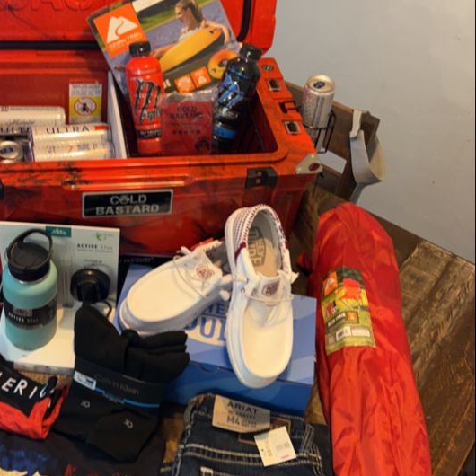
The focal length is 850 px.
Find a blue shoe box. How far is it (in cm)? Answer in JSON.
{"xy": [218, 362], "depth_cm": 123.1}
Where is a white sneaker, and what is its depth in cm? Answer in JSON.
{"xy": [260, 295], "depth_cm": 124.3}
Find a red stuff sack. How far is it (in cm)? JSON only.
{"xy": [379, 466], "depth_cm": 116.7}
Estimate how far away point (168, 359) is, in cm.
117.1
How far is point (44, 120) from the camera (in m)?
1.517
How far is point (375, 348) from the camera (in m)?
1.308
